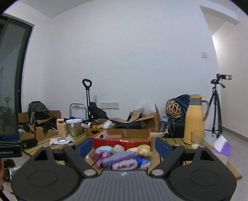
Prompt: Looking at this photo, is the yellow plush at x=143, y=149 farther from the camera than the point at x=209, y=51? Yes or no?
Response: no

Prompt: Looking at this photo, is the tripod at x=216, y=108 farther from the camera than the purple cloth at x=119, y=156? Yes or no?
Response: yes

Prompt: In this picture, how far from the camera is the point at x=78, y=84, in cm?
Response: It's roughly 152 cm from the lens.

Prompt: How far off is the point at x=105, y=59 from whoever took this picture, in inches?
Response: It's roughly 55 in from the lens.

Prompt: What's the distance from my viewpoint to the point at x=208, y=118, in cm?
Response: 117 cm from the camera.

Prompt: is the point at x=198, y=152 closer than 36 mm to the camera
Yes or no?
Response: no

